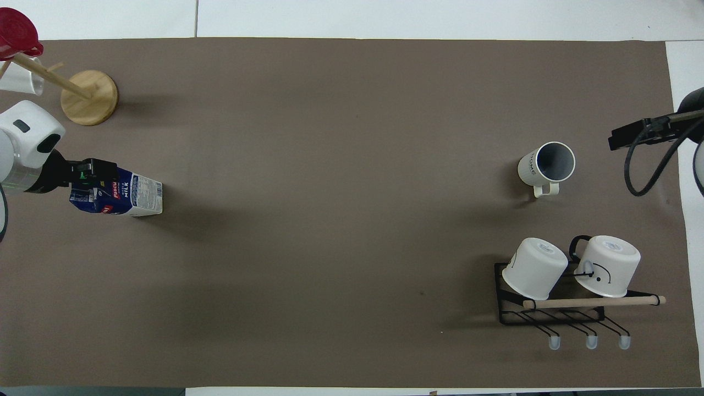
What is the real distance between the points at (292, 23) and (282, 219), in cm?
47.3
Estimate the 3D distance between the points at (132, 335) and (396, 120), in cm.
75.4
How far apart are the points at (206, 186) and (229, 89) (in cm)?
23.3
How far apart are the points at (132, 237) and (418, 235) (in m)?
0.641
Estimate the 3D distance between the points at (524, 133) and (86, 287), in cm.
105.1
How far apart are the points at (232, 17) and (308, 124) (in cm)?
32.6
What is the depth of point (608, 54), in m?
0.889
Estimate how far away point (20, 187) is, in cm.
50.8
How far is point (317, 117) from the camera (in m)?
0.879
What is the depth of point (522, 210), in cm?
85.2
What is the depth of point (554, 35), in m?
0.904
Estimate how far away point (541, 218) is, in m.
0.852
